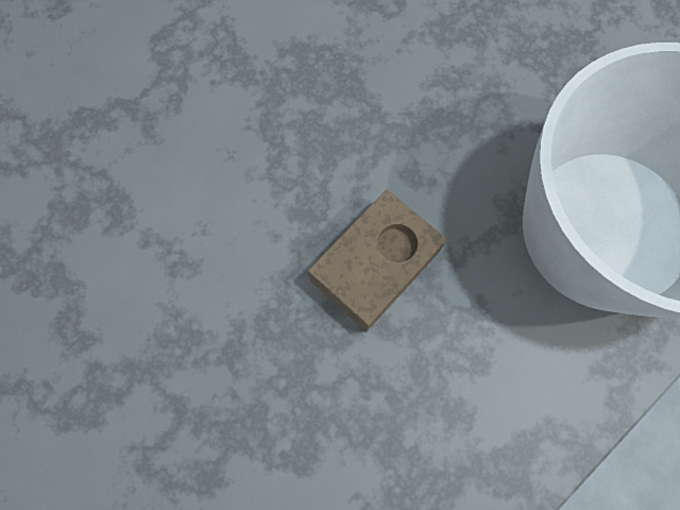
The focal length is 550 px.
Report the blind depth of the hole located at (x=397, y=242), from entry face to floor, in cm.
~0.7 centimeters.

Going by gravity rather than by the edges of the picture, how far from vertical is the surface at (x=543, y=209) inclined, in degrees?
~9°.

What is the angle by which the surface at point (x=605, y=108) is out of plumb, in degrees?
~12°.

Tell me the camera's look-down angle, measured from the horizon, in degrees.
~74°.

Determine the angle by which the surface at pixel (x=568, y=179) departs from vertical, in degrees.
~90°.

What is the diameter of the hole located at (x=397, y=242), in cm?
~2.1 centimeters.

